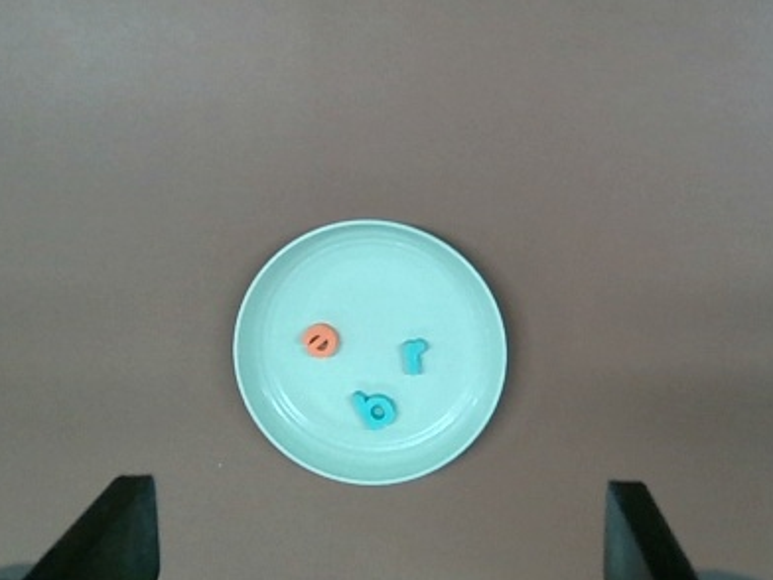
**What's the spacing between the jaw tips and the blue plate at <379, 409>? Round it.**
42 cm

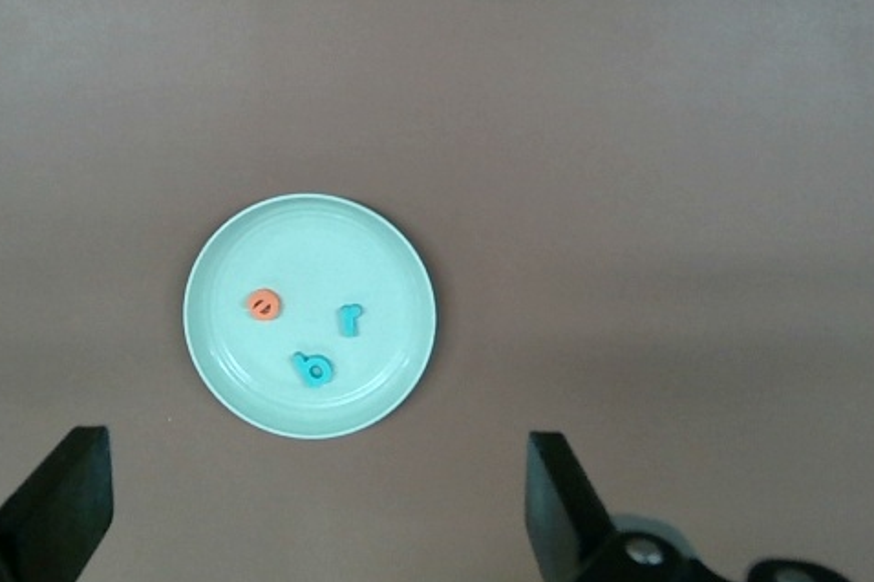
**What's the spacing between the jaw tips and the blue plate at <320, 370>? Round it.**
42 cm

